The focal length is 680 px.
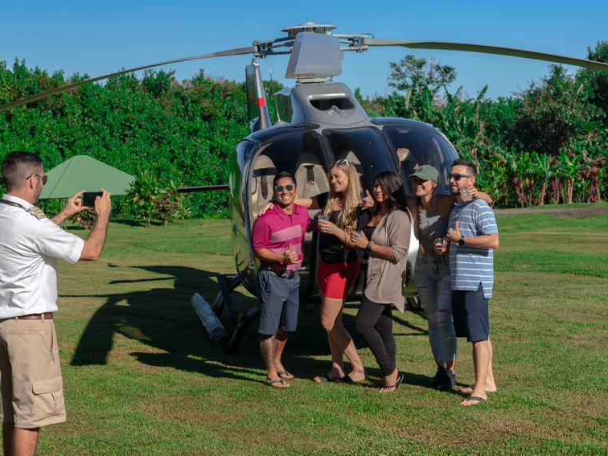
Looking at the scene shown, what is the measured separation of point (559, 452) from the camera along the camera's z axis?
408 centimetres

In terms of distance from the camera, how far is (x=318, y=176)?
7.09 m

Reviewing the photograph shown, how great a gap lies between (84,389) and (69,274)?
7.73 m

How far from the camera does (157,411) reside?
5.09 m

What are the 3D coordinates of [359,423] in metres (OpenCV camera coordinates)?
(0.38, 1.35, 4.71)

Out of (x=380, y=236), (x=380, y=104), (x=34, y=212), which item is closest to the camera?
(x=34, y=212)

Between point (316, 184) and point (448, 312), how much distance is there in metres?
2.31

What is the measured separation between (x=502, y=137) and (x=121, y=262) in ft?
91.6

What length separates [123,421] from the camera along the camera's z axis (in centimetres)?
487

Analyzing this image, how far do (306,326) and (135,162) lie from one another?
2170cm

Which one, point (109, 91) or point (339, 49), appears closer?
point (339, 49)

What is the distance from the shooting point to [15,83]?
3055 cm

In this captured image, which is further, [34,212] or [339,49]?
[339,49]

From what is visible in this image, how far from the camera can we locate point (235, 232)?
7.13 metres

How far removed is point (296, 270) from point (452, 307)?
4.25 ft

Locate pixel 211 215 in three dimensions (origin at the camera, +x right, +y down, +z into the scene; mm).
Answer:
(-3957, -514, 29040)

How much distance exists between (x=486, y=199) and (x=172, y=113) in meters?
29.1

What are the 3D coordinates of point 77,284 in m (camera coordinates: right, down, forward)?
(-3.90, 0.97, 11.74)

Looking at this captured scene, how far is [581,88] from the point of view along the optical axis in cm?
3503

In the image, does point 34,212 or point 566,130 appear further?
point 566,130

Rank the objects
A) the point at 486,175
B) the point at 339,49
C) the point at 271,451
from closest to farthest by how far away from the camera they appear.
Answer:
the point at 271,451, the point at 339,49, the point at 486,175

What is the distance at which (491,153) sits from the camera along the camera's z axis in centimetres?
3037

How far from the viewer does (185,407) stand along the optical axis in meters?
5.18
